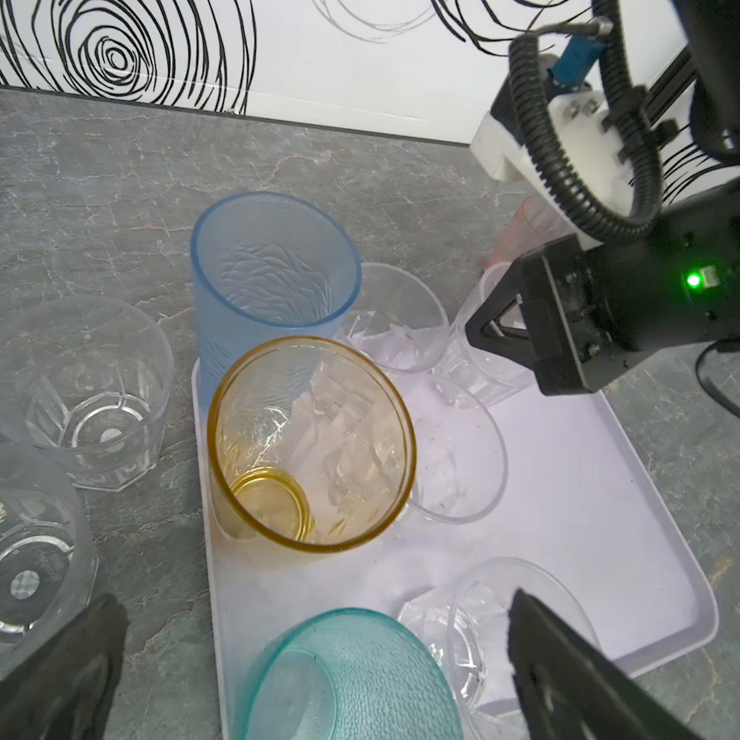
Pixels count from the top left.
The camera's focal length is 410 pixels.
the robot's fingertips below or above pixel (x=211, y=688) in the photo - above
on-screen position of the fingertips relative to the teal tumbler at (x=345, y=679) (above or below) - above
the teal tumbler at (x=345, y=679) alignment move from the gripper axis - 10 mm right and 72 mm down
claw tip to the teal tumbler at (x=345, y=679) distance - 77 mm
